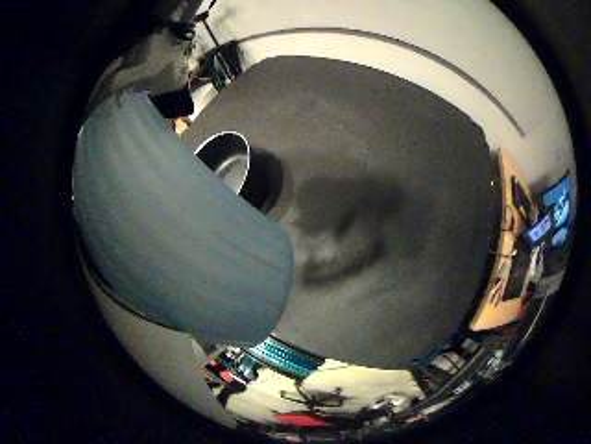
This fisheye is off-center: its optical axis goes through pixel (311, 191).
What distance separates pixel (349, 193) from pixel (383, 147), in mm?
150 millimetres
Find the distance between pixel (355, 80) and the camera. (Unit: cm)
44.3 centimetres
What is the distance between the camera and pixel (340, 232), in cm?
26.2 centimetres
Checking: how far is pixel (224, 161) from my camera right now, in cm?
34.6 centimetres
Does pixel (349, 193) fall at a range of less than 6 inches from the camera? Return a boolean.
false
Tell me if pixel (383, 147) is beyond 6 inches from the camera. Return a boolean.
true
